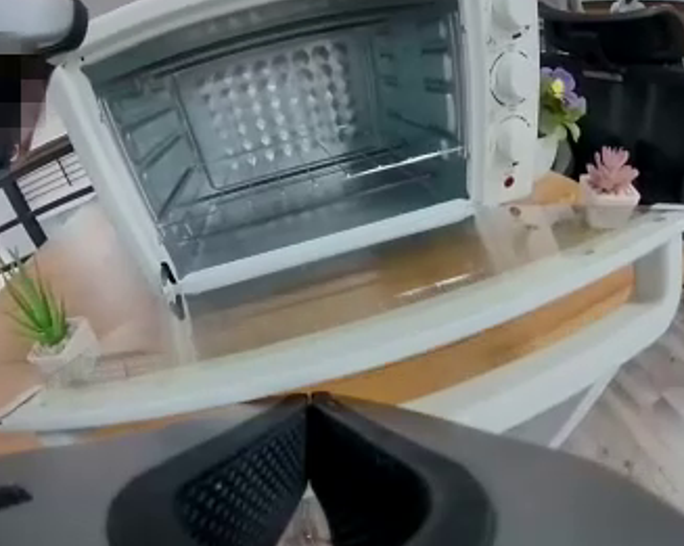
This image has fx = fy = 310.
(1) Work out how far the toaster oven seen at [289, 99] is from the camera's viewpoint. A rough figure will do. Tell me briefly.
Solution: Approximately 431 mm.
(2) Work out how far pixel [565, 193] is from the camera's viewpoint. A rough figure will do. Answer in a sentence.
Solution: I'd estimate 366 mm.
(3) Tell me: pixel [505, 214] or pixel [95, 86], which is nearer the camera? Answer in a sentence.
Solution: It's pixel [95, 86].
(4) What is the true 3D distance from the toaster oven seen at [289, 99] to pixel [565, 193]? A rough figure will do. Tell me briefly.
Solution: Close to 413 mm.
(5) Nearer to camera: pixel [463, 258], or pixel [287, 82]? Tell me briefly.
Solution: Pixel [463, 258].
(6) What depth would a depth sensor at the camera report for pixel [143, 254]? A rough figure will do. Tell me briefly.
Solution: About 255 mm.
